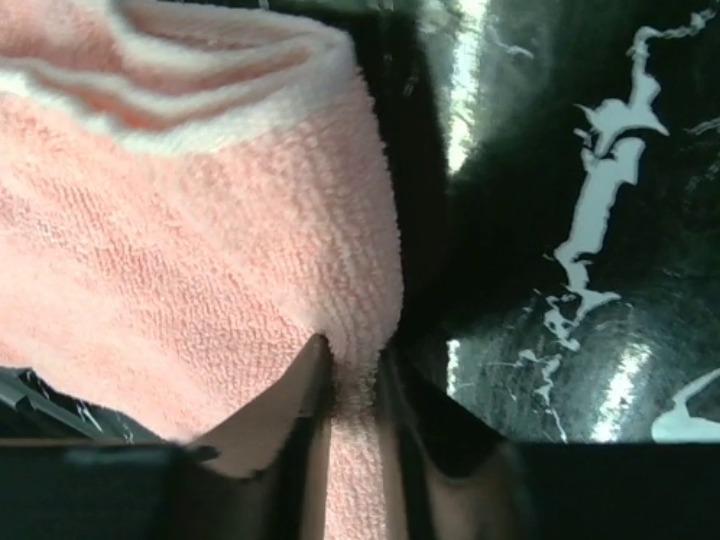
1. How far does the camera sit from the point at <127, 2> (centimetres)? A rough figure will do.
Around 12 cm.
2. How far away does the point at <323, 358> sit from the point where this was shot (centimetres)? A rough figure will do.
Roughly 12 cm from the viewpoint.
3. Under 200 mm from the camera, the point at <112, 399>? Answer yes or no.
no
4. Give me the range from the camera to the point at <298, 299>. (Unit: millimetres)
It's about 129 mm away.
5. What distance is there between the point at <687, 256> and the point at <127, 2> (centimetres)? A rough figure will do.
Just about 13 cm.
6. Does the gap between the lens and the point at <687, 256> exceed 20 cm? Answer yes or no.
no
